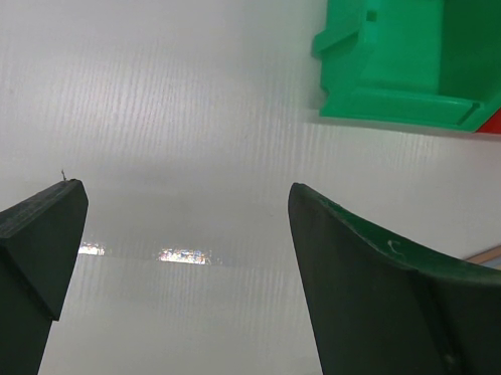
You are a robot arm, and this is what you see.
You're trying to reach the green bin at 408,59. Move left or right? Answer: right
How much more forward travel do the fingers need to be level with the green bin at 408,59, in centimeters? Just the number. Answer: 16.8
